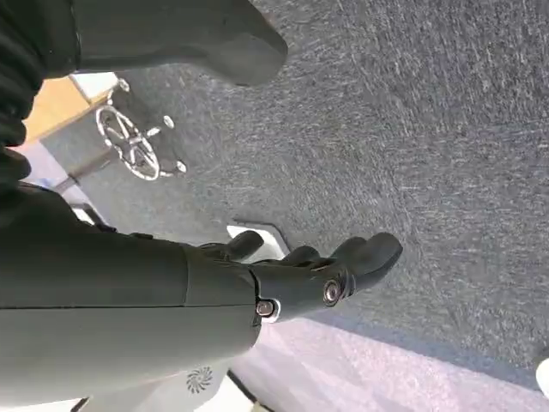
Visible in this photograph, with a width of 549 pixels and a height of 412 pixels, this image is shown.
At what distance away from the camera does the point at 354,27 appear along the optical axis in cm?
62.3

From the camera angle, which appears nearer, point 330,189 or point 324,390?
point 330,189

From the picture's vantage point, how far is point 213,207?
4.394 ft

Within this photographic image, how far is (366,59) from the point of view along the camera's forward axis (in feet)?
2.12

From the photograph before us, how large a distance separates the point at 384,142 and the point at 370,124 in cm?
4.6

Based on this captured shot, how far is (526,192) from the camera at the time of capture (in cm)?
62.0

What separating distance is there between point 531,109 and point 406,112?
19.8cm

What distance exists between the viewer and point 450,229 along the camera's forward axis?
776mm

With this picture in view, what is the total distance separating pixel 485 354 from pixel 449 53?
0.83m

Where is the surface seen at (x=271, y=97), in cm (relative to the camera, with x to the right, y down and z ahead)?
(-0.5, -24.5, 84.1)

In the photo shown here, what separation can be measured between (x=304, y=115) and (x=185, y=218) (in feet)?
2.91

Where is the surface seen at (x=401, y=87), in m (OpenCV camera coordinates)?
(0.223, -0.208, 0.642)

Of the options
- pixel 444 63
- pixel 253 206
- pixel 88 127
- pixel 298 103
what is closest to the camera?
pixel 444 63

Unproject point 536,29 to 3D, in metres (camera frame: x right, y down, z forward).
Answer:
(0.349, -0.235, 0.471)

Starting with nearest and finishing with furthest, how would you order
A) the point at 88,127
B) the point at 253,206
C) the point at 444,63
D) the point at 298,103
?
the point at 444,63 < the point at 298,103 < the point at 253,206 < the point at 88,127

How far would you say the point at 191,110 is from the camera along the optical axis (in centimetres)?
104.8

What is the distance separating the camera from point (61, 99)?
45.97 inches

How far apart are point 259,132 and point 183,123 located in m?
0.29

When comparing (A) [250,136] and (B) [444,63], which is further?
(A) [250,136]

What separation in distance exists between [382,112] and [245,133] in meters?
0.39

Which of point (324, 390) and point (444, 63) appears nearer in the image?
point (444, 63)

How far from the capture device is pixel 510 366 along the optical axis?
94.5 cm

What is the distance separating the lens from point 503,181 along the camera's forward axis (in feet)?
2.08
